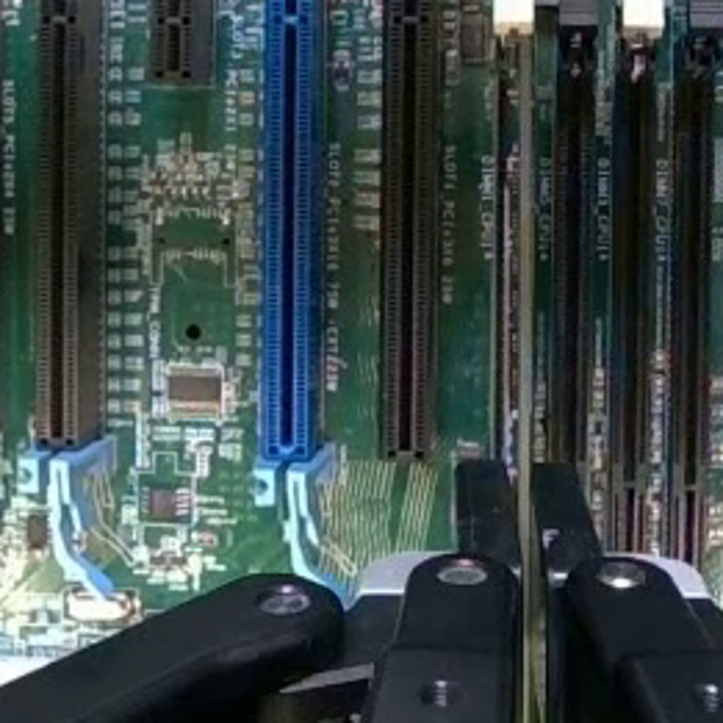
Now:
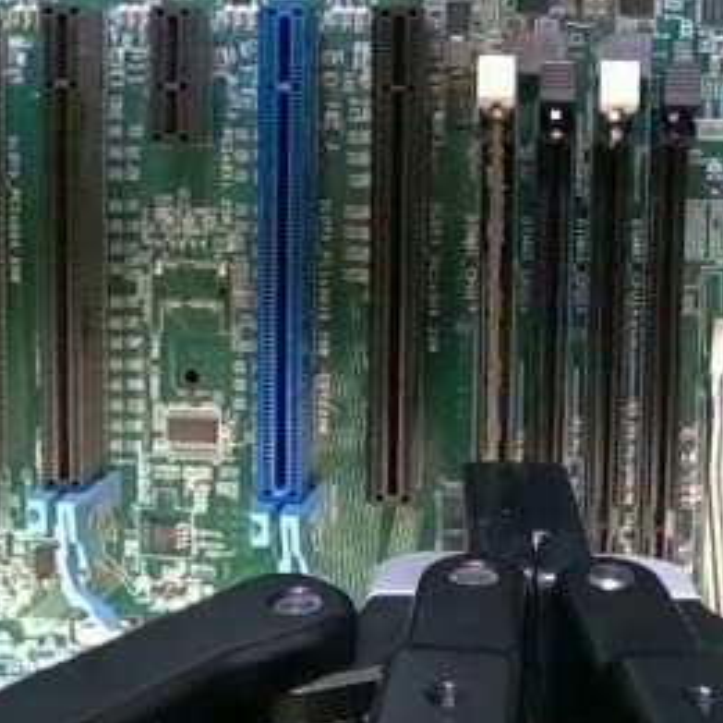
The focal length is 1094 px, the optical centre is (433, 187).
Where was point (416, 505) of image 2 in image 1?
[431, 465]
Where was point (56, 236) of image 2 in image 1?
[52, 180]
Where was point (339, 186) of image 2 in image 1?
[349, 129]
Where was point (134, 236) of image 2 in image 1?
[134, 184]
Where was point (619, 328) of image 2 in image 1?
[644, 275]
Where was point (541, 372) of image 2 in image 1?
[562, 323]
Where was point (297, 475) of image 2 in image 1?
[305, 431]
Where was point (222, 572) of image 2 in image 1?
[225, 540]
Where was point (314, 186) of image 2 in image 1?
[322, 129]
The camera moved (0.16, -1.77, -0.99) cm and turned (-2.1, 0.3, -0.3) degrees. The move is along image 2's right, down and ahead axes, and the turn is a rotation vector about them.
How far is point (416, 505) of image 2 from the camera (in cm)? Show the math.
Same point in image 1: (431, 465)
Lens distortion: small
With the camera's turn undone = (431, 465) rotated by (2.1, -0.3, 0.3) degrees = (424, 423)
Disparity in y = 423 − 505 = -82 px
Pixels from centre = 423 − 187 = 236 px
Depth = (focal length × move down − pixels from centre × move ahead) ÷ disparity = (1094 × (-1.77) − 236 × (-0.99)) ÷ (-82) = (-1936.38 − (-233.64)) ÷ (-82) = -1702.74 ÷ (-82) = 20.8 cm
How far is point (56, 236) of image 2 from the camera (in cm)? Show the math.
Same point in image 1: (52, 180)
Lens distortion: small
With the camera's turn undone = (52, 180) rotated by (2.1, -0.3, 0.3) degrees = (45, 138)
Disparity in y = 138 − 236 = -98 px
Pixels from centre = 138 − 187 = -49 px
Depth = (focal length × move down − pixels from centre × move ahead) ÷ disparity = (1094 × (-1.77) − (-49) × (-0.99)) ÷ (-98) = (-1936.38 − 48.51) ÷ (-98) = -1984.89 ÷ (-98) = 20.3 cm
